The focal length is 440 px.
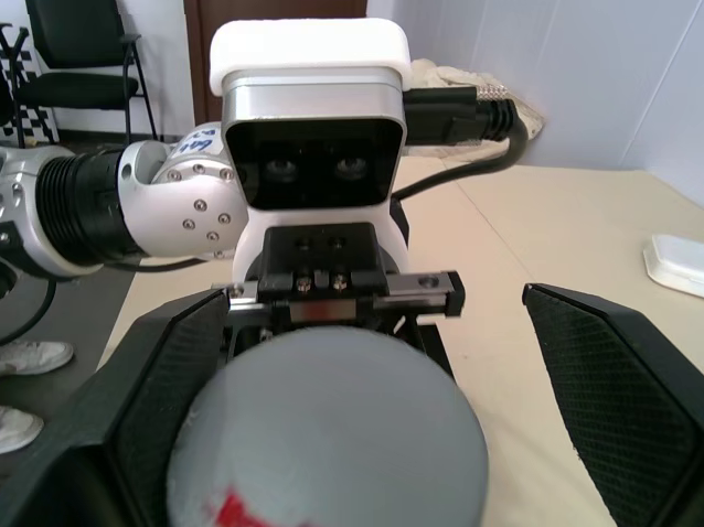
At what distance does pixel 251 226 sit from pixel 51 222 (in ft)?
0.399

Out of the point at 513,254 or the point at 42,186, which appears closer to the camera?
the point at 42,186

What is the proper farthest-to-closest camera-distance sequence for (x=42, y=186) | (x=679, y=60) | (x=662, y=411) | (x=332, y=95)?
(x=679, y=60) > (x=42, y=186) > (x=332, y=95) > (x=662, y=411)

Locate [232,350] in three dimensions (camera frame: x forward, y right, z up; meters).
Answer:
(0.129, -0.036, -0.026)

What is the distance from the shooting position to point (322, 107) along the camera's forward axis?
0.097m

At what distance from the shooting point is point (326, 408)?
0.073 meters

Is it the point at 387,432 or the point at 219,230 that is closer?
the point at 387,432

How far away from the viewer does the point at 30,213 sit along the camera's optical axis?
0.649 ft

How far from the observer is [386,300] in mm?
125

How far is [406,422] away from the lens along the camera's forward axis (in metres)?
0.072

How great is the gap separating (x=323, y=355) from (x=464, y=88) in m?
0.088

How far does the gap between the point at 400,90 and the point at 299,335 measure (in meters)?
0.062

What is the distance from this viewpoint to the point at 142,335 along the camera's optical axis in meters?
0.069

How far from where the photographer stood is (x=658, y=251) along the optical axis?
0.485 meters

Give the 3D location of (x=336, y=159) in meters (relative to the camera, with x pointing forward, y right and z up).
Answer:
(0.111, -0.004, 0.026)

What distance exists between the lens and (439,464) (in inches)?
2.67

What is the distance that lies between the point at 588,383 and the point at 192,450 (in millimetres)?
69

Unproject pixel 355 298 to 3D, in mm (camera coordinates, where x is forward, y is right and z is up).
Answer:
(122, 1, -10)

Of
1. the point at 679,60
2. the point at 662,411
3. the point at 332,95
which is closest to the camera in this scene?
the point at 662,411

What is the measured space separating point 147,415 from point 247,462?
0.67 inches

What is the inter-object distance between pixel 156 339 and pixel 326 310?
0.059 meters

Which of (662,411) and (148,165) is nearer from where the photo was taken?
(662,411)

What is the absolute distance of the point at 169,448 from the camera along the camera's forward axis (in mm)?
70
